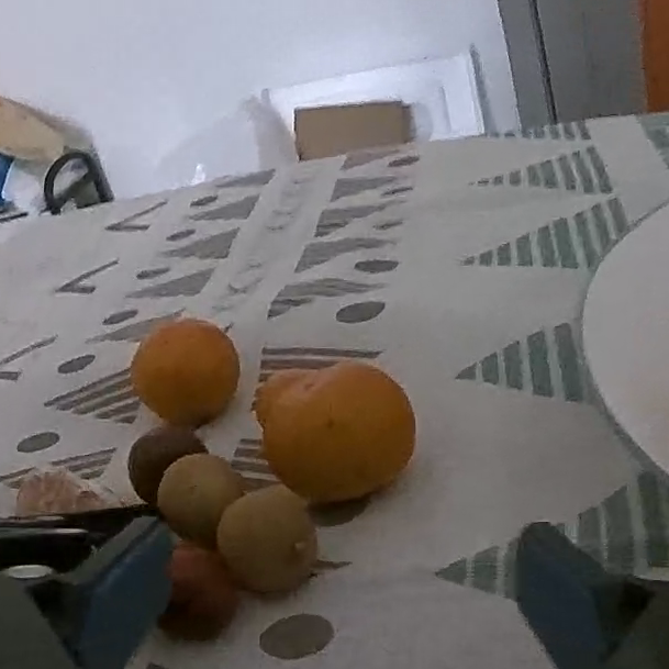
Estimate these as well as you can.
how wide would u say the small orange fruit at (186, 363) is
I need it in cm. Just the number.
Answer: 3.7
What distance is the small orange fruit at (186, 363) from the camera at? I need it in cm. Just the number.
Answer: 27.2
